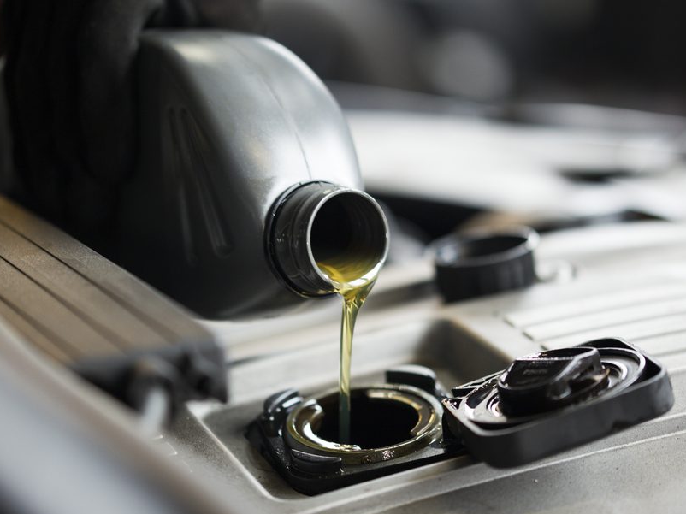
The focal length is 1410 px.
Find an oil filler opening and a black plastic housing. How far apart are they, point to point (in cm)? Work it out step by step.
Oil filler opening: at (369, 424), depth ≈ 48.6 cm
Black plastic housing: at (492, 434), depth ≈ 39.8 cm
Offset across the image ≈ 3.3 cm
Depth offset = 48.6 − 39.8 = 8.8 cm
Straight-line distance = √(offset across the image² + depth offset²) = √(3.3² + 8.8²) = 9.4 cm
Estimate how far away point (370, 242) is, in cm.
45.0
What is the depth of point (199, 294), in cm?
47.2
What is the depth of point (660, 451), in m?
0.438
